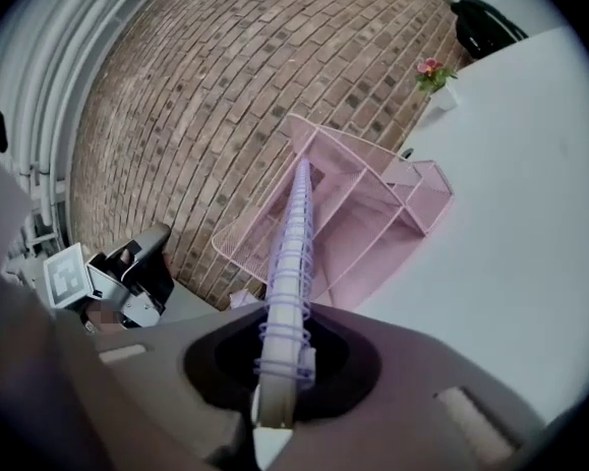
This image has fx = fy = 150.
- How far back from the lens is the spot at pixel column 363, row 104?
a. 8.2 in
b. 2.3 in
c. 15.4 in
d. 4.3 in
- c.
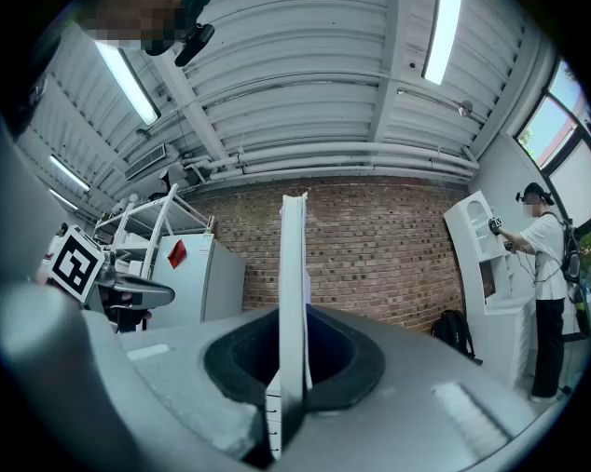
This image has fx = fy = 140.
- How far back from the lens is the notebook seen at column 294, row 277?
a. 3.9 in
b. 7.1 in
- a.
